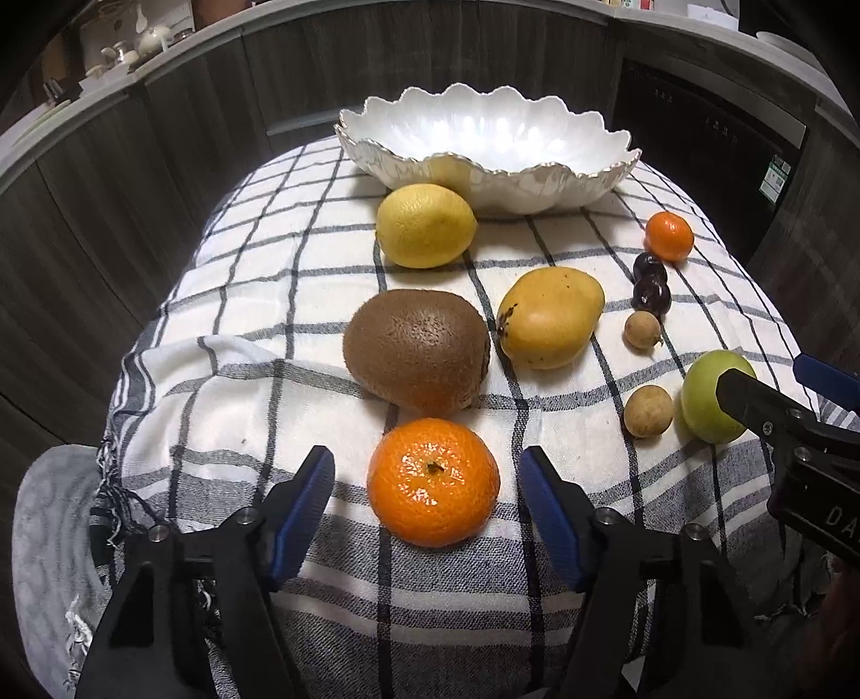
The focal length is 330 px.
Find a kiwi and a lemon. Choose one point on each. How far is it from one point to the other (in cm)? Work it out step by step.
Kiwi: at (416, 348), depth ≈ 11.8 cm
Lemon: at (425, 224), depth ≈ 17.1 cm
Difference across the image ≈ 7.2 cm
Depth difference = 17.1 - 11.8 = 5.3 cm
Distance = √(difference across the image² + depth difference²) = √(7.2² + 5.3²) = 8.9 cm
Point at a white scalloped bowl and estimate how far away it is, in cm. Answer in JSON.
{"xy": [511, 154], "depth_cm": 30.8}
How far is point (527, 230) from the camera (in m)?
0.236
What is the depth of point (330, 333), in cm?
18.2
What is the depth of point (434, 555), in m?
0.116
